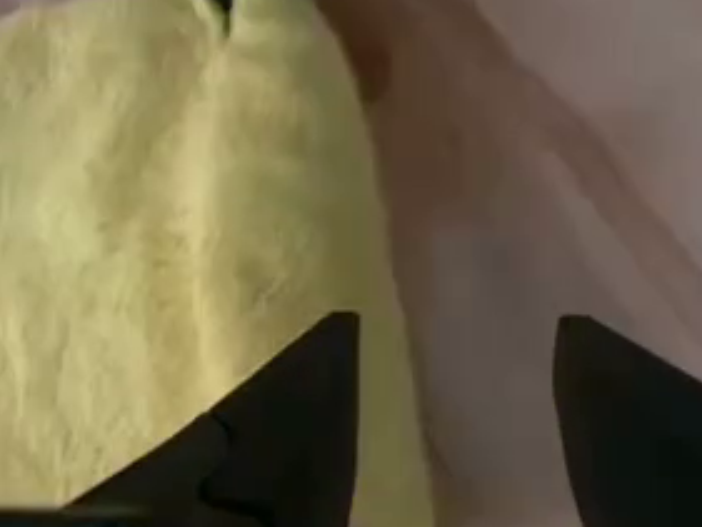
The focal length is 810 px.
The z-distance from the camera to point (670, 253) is 15.6 cm.
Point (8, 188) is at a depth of 18.5 cm.
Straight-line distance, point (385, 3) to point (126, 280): 8.4 cm.
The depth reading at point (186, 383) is 16.5 cm.
